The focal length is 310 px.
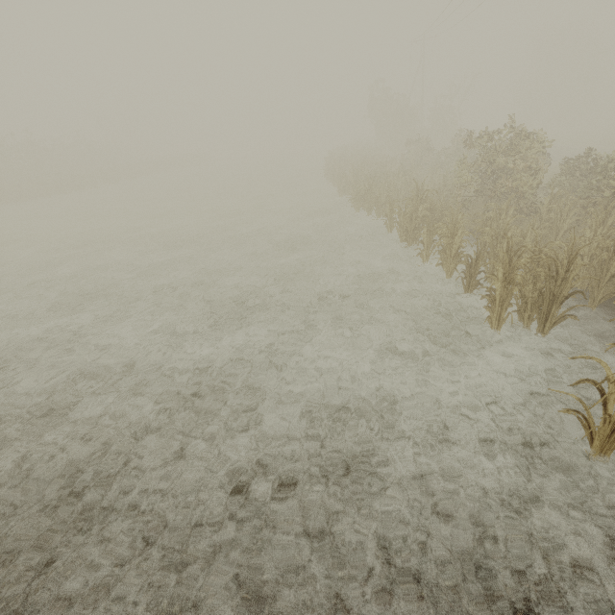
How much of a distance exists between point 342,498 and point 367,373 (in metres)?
2.28

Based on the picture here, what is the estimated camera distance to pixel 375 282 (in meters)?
8.85

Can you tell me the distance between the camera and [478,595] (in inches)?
114

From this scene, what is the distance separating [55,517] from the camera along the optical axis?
379 centimetres

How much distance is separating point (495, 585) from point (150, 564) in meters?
3.51

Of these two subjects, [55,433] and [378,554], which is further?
[55,433]

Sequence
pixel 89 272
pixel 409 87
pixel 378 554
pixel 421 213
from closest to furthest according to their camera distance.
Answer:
pixel 378 554, pixel 421 213, pixel 89 272, pixel 409 87

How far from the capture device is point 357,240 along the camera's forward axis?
12.2 metres

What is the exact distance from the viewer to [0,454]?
183 inches

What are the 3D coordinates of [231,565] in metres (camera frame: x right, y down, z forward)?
(-0.80, 2.72, 3.24)

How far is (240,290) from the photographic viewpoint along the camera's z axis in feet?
29.6

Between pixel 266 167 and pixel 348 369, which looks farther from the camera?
pixel 266 167

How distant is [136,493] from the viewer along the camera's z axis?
3.98 m

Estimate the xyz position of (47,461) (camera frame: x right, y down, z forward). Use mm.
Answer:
(-3787, 2247, 4480)

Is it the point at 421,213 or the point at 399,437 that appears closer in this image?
the point at 399,437

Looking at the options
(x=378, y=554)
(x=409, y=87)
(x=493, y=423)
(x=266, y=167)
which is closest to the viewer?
(x=378, y=554)

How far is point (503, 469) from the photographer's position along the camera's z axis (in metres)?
3.93

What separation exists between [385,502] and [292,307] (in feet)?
16.5

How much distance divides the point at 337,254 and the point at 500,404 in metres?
7.40

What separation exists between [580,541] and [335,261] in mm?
8499

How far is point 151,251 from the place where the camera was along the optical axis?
42.7 feet

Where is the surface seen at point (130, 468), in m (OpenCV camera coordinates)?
(-2.47, 2.25, 4.29)
